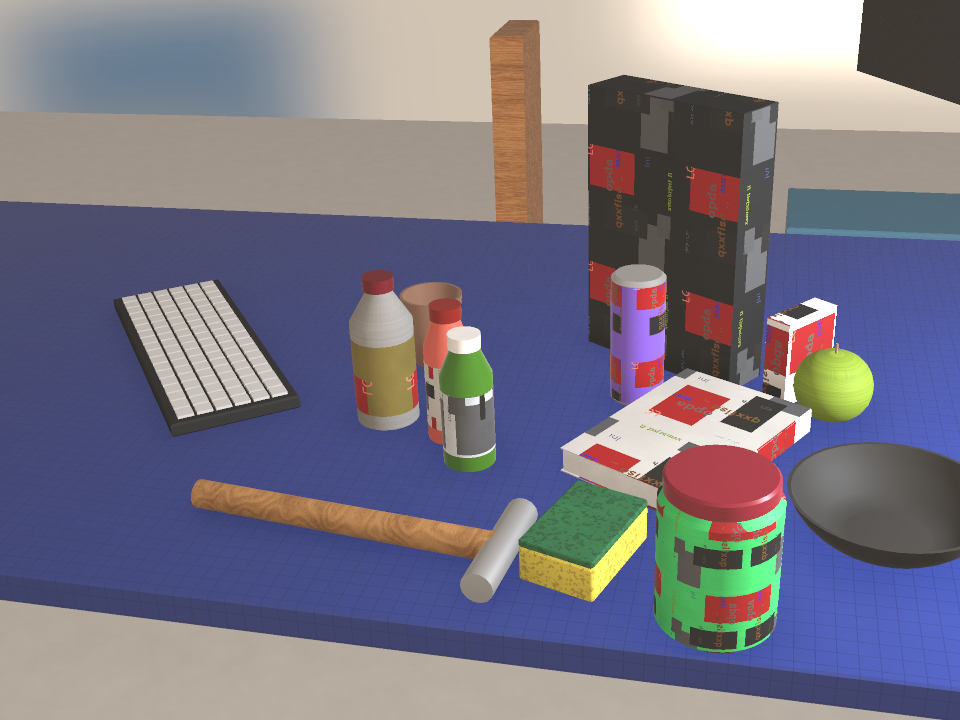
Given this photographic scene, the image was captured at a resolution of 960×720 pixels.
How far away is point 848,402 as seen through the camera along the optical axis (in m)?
1.105

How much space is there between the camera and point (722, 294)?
1.164m

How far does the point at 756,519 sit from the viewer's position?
31.72 inches

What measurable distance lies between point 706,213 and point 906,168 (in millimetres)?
3931

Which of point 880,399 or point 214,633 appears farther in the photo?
point 214,633

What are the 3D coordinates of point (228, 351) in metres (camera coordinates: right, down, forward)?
(-0.273, -0.009, 1.301)

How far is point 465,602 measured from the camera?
3.008ft

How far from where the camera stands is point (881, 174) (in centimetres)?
468.3

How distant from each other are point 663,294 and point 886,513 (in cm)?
29.0

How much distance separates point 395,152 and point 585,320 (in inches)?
156.82

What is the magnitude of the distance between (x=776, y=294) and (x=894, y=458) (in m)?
0.435

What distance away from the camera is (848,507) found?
39.50 inches

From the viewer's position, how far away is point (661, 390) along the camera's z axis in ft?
3.817

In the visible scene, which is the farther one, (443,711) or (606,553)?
(443,711)

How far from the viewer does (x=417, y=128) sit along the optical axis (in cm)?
557.7

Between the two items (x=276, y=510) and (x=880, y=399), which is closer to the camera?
(x=276, y=510)

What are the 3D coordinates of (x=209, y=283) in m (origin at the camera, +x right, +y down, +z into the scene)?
(-0.335, -0.095, 1.481)

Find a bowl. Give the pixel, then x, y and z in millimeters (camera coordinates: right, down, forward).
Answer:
(881, 502), at (338, 120, 1007)
